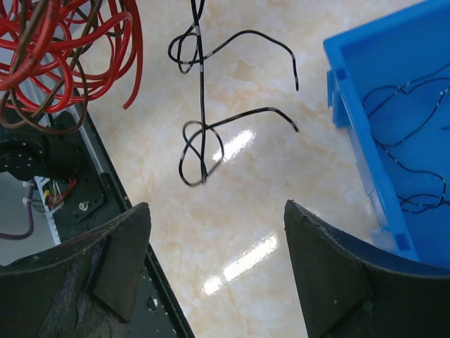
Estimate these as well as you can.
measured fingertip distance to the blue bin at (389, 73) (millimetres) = 237
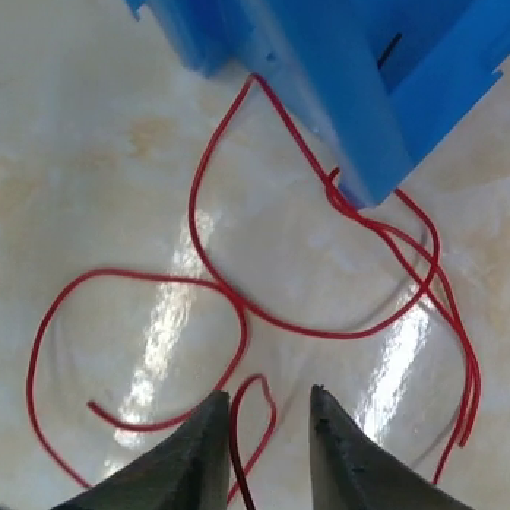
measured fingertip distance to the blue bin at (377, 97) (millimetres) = 80
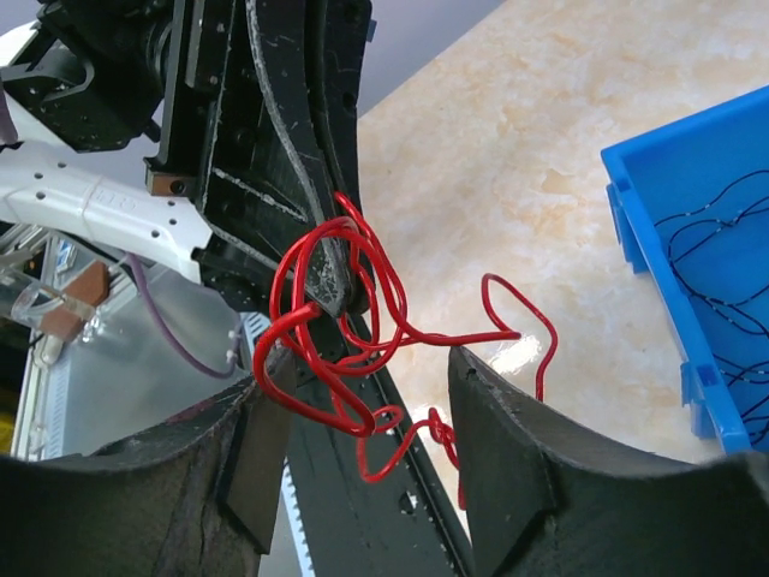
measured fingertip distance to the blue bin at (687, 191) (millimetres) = 310
